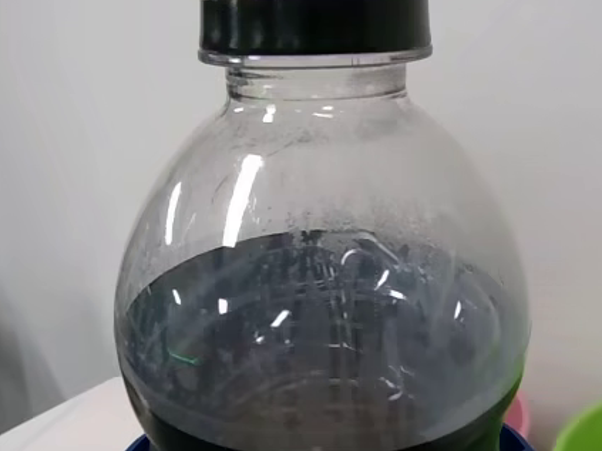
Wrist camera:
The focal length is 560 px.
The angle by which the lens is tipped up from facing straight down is 78 degrees.
